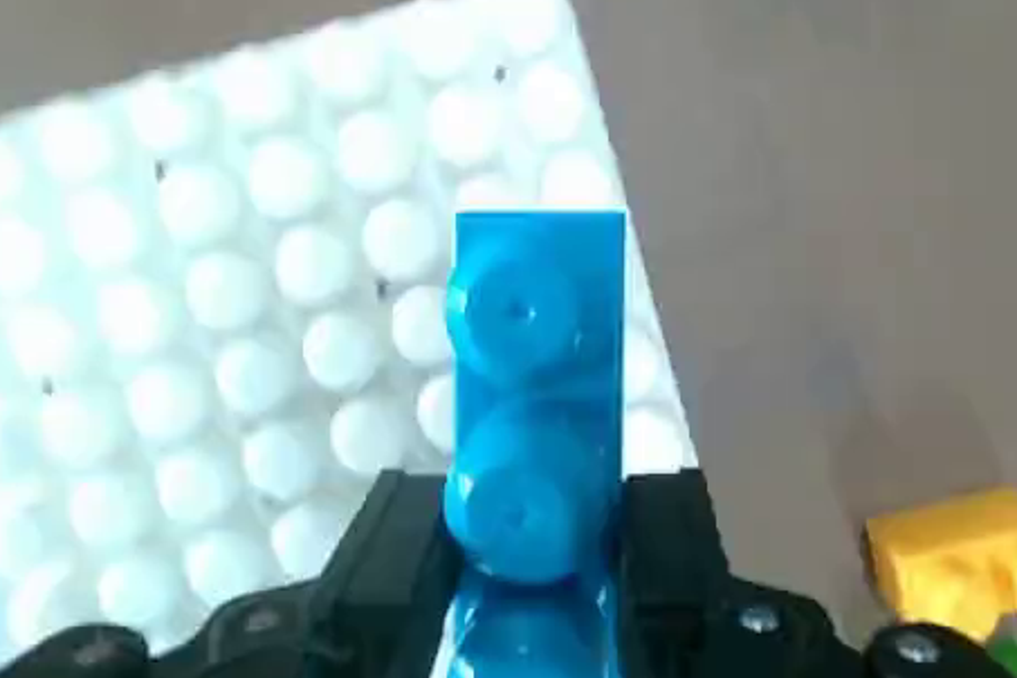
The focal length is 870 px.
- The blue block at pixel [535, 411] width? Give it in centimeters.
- Best guess: 2.5 cm.
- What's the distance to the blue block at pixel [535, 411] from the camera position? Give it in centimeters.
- I'd say 13.2 cm.
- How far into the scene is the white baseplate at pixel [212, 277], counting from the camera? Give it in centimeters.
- Close to 29.7 cm.
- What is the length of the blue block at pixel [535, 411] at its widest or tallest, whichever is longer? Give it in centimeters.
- Maybe 5.5 cm.
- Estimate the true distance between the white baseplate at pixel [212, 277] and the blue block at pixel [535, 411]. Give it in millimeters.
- Best guess: 206 mm.
